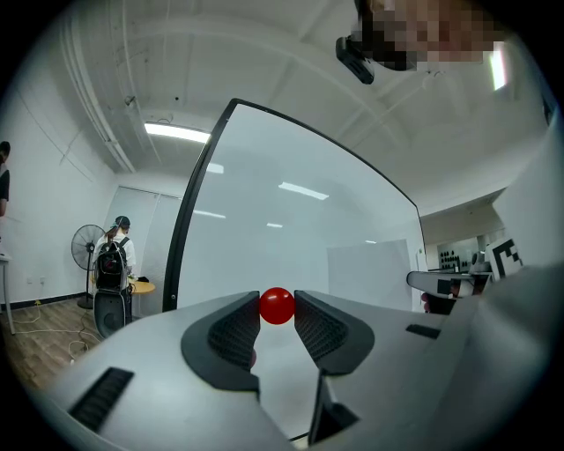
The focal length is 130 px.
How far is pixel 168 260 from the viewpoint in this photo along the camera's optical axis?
141 mm

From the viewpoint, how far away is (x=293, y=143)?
0.936ft

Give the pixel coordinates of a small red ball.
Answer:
(276,305)

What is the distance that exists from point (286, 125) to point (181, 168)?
306.9cm

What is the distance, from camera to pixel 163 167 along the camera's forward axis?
2.098m

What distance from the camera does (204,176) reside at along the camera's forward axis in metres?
0.187

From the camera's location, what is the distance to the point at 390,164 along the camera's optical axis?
239.9cm

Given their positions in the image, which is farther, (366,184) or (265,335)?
(366,184)

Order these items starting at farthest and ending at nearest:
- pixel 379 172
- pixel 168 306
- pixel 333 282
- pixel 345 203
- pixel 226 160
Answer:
1. pixel 379 172
2. pixel 345 203
3. pixel 333 282
4. pixel 226 160
5. pixel 168 306

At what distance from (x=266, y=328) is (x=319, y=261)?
143mm

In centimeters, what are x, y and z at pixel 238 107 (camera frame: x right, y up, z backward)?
(-10.6, 29.1, -25.2)

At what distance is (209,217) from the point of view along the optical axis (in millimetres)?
178

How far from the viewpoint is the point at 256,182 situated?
22.1 cm

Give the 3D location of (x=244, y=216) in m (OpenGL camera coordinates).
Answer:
(-0.057, 0.015, -0.199)

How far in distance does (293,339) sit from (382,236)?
1.212 ft

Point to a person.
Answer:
(118, 240)

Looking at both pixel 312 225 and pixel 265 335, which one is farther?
pixel 312 225

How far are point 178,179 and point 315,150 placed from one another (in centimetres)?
301.9

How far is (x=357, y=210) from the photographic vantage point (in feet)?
1.053
